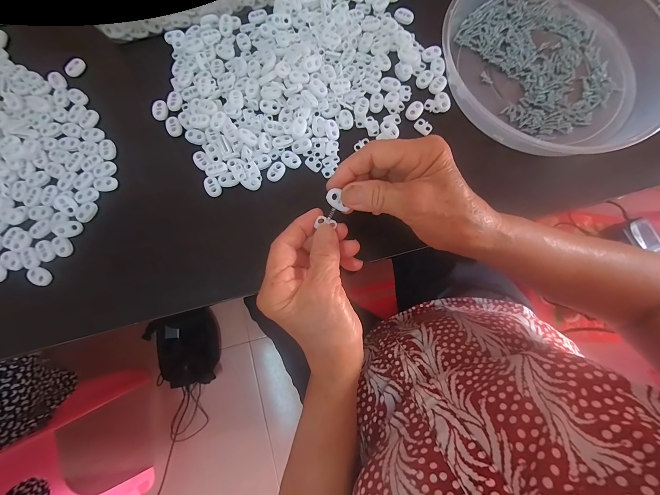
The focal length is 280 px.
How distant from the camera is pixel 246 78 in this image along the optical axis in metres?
0.313

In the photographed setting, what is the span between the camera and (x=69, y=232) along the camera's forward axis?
28.6 cm

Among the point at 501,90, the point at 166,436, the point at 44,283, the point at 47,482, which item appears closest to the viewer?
the point at 44,283

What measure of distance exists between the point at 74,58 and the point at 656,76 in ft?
2.074

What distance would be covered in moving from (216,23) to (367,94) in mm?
193

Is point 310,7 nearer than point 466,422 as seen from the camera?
No

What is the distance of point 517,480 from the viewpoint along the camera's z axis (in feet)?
0.546

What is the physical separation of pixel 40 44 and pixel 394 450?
0.568m

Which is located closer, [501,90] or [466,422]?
[466,422]

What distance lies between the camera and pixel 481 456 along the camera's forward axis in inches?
7.26

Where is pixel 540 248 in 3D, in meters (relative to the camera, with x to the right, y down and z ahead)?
(0.157, 0.001, 0.211)

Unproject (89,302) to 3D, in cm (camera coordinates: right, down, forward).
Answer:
(-24.9, 5.7, 29.4)

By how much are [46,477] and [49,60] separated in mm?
881

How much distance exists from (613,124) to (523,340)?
251 millimetres

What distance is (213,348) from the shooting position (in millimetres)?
971

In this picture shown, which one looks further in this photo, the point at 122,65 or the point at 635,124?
the point at 122,65

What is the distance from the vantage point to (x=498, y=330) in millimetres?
301

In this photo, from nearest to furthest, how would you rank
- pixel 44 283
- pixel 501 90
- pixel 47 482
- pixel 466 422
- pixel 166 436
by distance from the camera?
pixel 466 422
pixel 44 283
pixel 501 90
pixel 47 482
pixel 166 436

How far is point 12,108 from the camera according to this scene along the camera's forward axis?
1.012ft

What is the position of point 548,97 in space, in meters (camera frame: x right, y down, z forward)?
(0.239, -0.163, 0.308)

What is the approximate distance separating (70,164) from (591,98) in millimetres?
563

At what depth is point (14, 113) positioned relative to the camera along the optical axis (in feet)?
1.006

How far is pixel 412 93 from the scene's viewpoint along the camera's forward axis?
31.6cm
